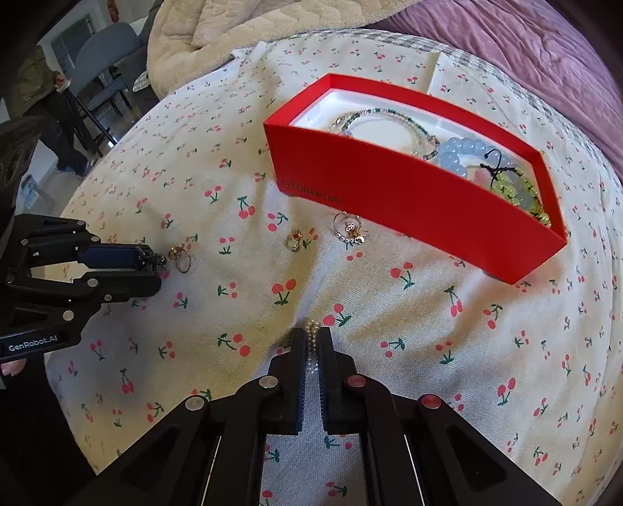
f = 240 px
depth order the box at [409, 202] vs pixel [285, 368] - farther:
the box at [409, 202]
estimated depth of the cloth at [389, 311]:
4.7in
d(the cloth at [389, 311], the box at [409, 202]):
2.3in
pixel [296, 67] or pixel [230, 134] in front:
pixel [230, 134]
viewer distance to pixel [395, 258]:
5.2in
